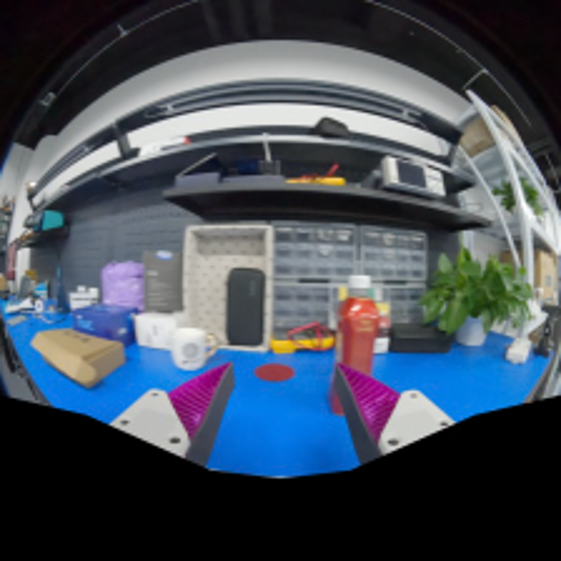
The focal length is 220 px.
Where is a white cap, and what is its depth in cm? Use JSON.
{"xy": [359, 281], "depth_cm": 29.7}
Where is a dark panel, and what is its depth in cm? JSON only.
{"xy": [231, 284], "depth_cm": 59.8}
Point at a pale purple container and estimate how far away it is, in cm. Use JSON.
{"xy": [121, 284], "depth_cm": 61.1}
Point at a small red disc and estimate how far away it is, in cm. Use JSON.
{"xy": [274, 371], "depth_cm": 46.9}
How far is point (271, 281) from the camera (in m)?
0.612
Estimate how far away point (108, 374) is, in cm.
32.3
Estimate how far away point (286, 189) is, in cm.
54.0
